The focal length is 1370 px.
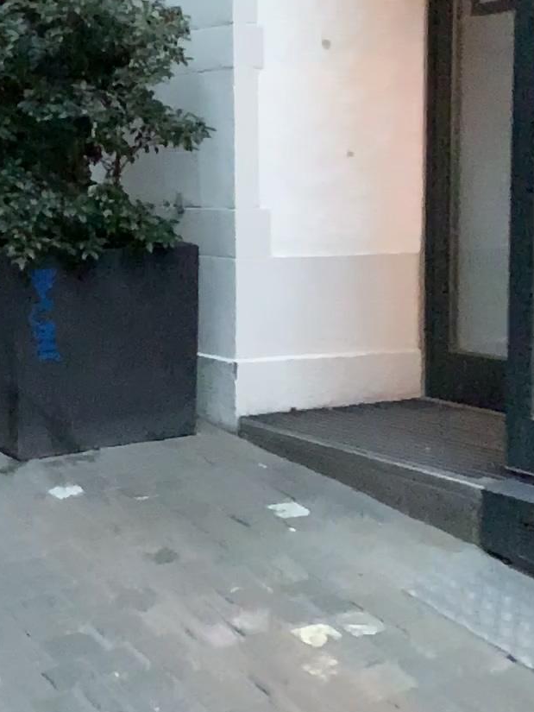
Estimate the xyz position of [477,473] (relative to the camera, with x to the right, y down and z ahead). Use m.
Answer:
(0.53, 0.30, 3.52)

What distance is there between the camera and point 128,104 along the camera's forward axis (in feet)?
12.7

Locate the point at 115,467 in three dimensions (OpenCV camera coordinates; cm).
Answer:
(-43, 32, 389)

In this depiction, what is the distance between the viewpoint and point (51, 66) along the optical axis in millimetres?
3893

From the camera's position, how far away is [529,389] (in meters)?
3.28

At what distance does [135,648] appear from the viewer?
2774mm

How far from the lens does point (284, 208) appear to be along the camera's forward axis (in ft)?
14.1

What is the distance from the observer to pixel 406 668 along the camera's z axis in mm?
2716

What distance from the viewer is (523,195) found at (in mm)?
3204

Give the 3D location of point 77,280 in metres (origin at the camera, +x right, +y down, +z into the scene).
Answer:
(-0.55, -0.22, 3.97)

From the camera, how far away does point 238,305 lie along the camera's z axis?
4.26 metres

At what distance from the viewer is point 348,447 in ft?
12.8
